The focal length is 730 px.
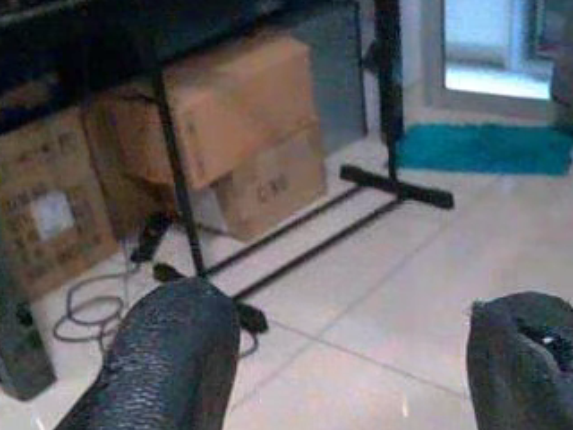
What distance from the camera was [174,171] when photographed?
1433 millimetres

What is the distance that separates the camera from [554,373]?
74 millimetres

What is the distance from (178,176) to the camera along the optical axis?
1.44 m

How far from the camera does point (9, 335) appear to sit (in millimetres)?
1310

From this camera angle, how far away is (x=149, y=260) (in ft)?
5.66

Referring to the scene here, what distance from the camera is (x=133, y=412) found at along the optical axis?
0.07 m

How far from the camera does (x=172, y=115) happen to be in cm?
151.7

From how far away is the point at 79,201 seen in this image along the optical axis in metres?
1.67
